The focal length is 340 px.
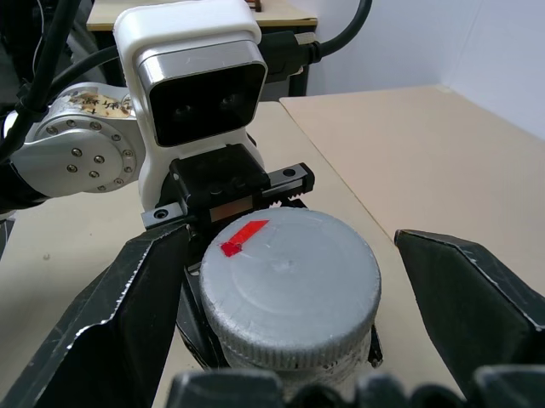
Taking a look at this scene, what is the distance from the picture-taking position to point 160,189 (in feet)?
0.510

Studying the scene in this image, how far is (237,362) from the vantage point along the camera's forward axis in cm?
8.3

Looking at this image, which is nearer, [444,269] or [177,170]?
[444,269]

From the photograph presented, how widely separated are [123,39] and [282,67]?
0.204 ft

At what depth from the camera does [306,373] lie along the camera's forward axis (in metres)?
0.076

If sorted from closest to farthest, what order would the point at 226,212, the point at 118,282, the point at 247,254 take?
the point at 118,282
the point at 247,254
the point at 226,212

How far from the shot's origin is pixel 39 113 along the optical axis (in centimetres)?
13.8

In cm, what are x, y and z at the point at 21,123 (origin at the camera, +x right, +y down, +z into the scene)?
(-10.5, -3.4, 14.2)

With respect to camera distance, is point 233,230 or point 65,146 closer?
point 233,230

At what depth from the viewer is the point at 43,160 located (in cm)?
18.9

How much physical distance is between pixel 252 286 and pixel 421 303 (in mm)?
46

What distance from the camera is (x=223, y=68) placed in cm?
10.7

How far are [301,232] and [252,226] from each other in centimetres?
1.5

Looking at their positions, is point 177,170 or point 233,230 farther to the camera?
point 177,170

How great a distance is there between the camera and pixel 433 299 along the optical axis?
8.3 centimetres

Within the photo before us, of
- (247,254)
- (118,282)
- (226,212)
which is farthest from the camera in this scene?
(226,212)

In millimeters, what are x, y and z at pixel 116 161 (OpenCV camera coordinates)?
(-92, -25, 203)

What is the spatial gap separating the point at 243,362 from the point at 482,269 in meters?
0.057

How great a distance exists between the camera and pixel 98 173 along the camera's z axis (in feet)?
0.690

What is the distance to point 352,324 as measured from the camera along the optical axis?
78 millimetres

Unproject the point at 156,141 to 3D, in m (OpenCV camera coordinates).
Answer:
(-0.043, -0.024, 0.131)

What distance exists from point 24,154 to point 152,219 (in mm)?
111

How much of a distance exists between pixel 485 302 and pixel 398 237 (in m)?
0.036
